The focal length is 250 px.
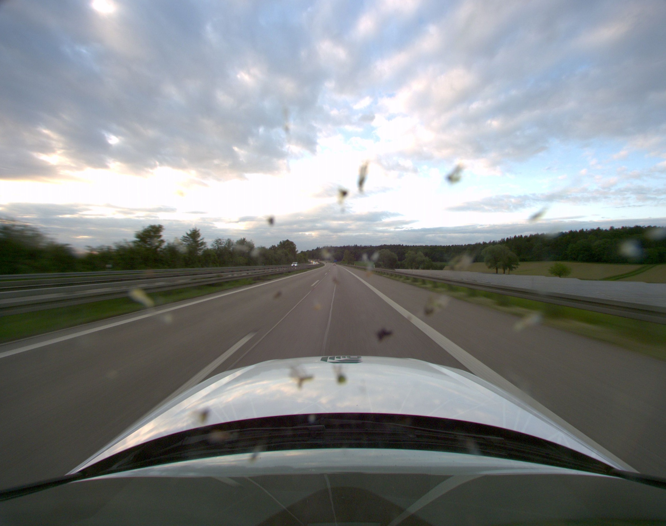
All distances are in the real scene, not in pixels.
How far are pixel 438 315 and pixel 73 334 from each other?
8680 mm

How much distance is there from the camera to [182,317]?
707 centimetres

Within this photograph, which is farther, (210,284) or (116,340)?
(210,284)

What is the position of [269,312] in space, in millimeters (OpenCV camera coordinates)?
(-2115, 1549, 7722)

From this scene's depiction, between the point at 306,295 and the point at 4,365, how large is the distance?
8738 millimetres

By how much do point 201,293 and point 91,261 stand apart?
83.9 ft

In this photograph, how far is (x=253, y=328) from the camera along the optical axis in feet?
19.0

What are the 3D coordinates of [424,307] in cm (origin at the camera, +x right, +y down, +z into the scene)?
(284, 150, 815)

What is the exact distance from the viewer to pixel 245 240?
77582 mm

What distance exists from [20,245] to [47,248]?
2.30 meters

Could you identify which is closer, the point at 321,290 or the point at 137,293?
the point at 137,293

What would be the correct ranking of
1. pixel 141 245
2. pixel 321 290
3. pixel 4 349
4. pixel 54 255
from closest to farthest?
pixel 4 349 → pixel 321 290 → pixel 54 255 → pixel 141 245

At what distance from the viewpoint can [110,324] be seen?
6321mm

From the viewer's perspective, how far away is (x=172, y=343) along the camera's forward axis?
187 inches

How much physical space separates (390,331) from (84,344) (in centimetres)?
598

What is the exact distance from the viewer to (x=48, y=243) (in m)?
23.9

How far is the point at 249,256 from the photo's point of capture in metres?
76.6

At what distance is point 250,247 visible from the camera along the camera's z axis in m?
76.6

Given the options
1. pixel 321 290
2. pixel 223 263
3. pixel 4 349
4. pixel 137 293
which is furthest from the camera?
pixel 223 263

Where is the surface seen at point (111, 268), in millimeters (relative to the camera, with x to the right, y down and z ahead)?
(-27165, 789, 29956)

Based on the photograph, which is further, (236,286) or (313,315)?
(236,286)

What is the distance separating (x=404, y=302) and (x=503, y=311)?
9.93 feet

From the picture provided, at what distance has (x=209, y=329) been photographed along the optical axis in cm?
577
